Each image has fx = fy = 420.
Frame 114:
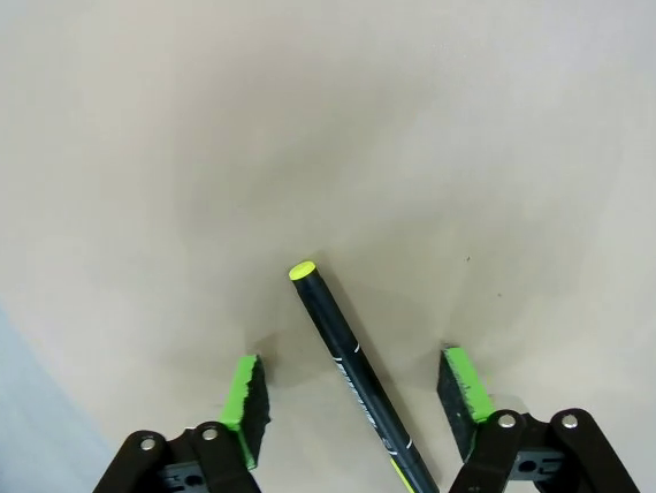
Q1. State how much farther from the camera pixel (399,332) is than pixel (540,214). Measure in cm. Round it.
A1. approximately 2 cm

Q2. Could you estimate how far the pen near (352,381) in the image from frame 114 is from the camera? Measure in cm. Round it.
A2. approximately 14 cm

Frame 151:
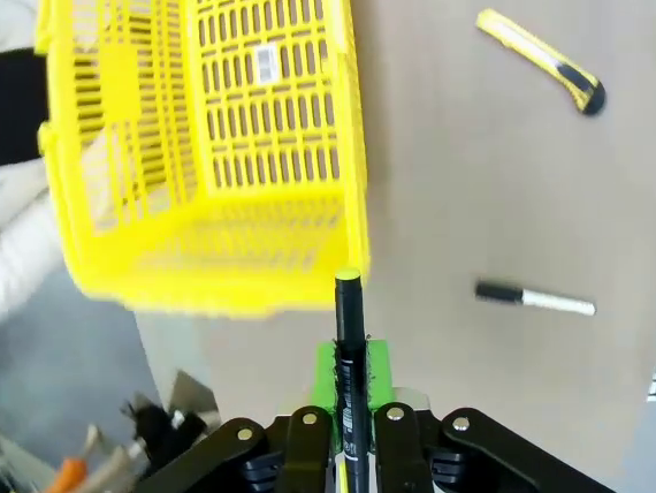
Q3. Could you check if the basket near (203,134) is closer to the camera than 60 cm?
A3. yes

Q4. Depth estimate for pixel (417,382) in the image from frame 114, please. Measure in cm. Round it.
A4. approximately 15 cm

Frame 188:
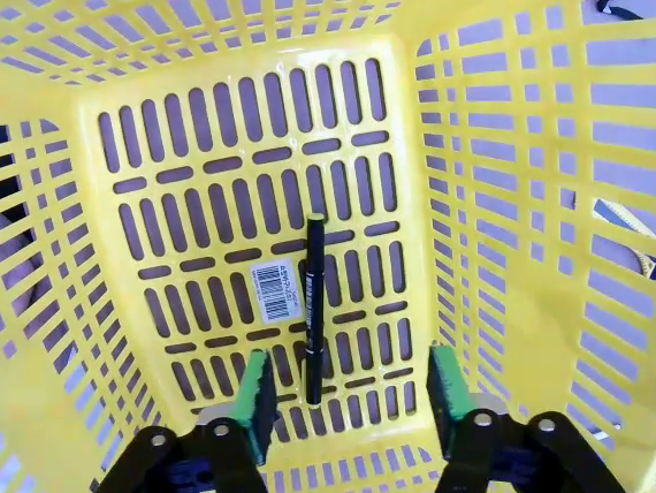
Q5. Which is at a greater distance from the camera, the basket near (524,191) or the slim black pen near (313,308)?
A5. the slim black pen

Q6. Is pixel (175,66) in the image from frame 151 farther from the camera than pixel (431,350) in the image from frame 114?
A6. yes

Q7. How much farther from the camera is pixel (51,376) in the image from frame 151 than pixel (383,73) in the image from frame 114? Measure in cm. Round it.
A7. 217 cm

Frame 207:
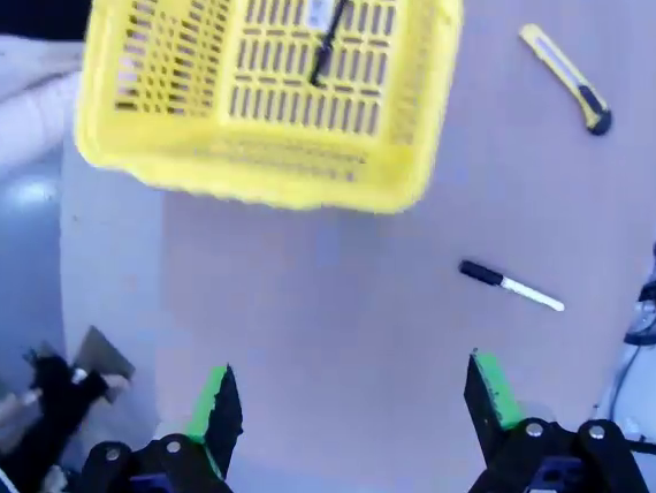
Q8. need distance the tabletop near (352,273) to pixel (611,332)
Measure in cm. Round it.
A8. approximately 33 cm

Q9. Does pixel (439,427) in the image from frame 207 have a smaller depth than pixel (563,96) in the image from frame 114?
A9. no

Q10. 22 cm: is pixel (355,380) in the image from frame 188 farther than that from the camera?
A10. yes

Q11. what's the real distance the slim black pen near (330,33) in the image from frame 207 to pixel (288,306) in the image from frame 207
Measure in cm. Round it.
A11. approximately 31 cm

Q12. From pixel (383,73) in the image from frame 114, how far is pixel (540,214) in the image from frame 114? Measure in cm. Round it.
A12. approximately 7 cm

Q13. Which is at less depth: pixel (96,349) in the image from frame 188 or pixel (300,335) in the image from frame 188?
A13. pixel (96,349) in the image from frame 188

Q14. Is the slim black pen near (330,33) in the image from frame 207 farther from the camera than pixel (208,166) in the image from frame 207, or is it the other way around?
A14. the slim black pen near (330,33) in the image from frame 207

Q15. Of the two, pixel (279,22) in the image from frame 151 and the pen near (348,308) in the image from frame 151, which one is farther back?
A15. pixel (279,22) in the image from frame 151

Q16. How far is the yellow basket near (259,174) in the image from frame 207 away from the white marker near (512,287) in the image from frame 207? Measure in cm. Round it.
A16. approximately 31 cm

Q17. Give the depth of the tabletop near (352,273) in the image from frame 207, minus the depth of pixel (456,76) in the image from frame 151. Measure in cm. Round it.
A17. 10 cm

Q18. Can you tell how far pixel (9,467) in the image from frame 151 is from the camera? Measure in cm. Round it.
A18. approximately 285 cm

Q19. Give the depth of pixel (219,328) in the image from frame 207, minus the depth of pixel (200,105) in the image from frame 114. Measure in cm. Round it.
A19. 37 cm

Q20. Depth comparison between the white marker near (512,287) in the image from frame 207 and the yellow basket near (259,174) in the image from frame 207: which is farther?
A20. the white marker

